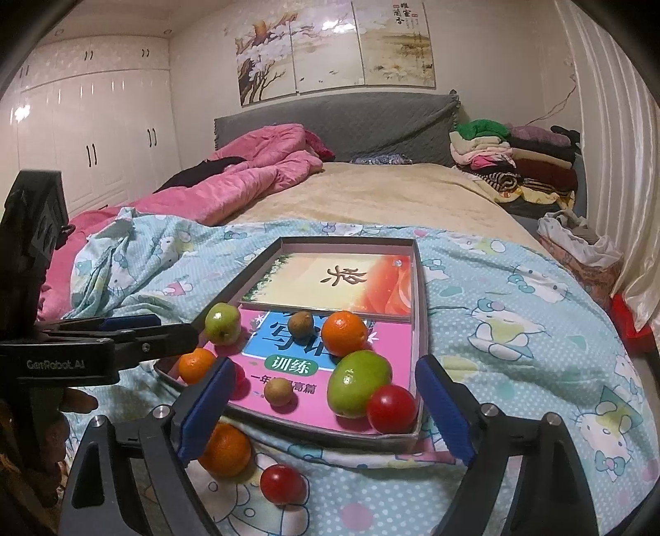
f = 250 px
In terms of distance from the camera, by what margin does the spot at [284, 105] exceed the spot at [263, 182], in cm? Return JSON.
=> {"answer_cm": 84.7}
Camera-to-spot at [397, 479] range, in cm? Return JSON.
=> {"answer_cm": 12.5}
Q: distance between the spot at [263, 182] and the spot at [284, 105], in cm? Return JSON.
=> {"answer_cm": 144.7}
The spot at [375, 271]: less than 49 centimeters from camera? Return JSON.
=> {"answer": true}
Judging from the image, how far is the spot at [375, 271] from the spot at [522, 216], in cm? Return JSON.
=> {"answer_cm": 137.0}
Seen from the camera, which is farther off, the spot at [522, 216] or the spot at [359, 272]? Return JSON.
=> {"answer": "spot at [522, 216]"}
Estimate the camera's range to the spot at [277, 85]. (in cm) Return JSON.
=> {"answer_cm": 171.8}
